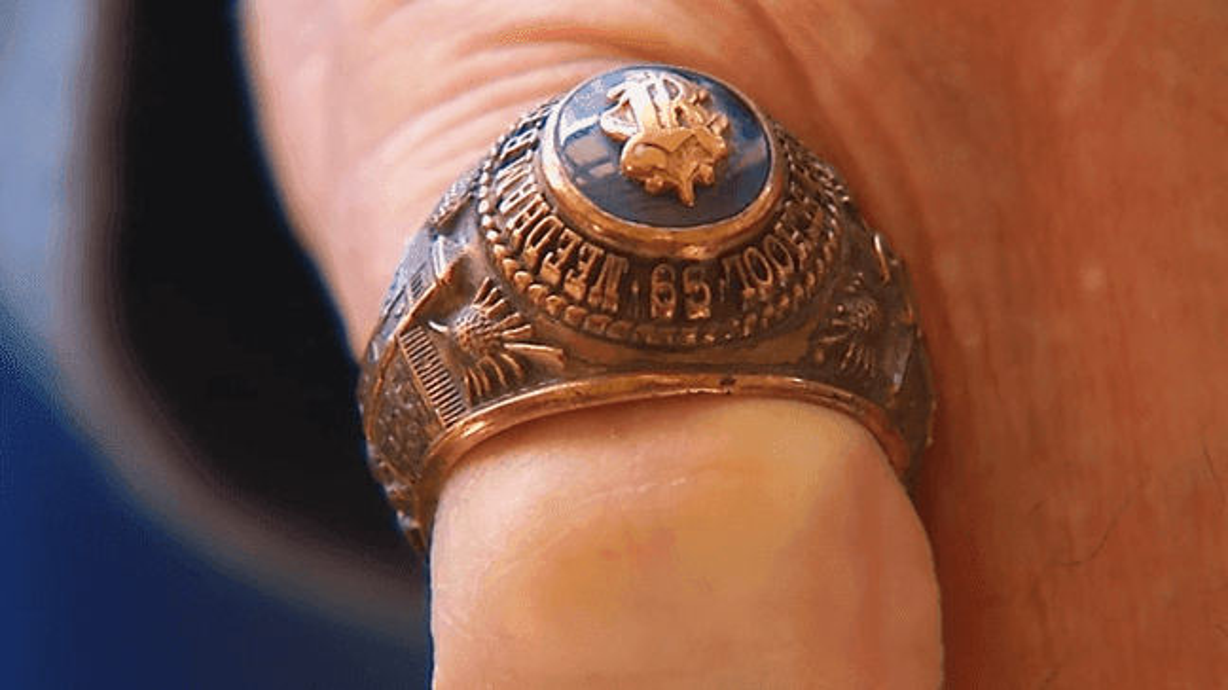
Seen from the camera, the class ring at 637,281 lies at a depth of 8.4 cm.
